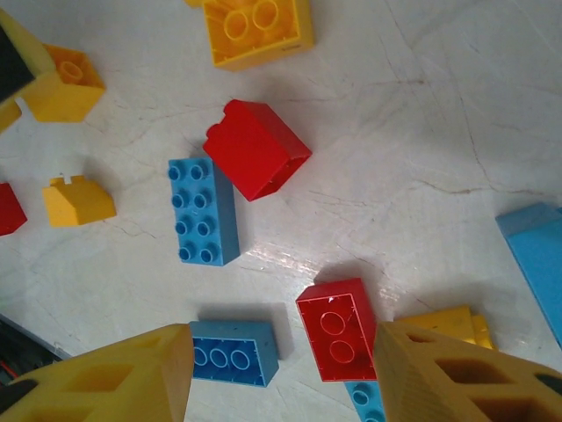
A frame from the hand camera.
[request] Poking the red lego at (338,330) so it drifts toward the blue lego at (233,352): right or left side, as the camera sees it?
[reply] right
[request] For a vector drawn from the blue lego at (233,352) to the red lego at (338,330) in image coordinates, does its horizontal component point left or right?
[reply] right
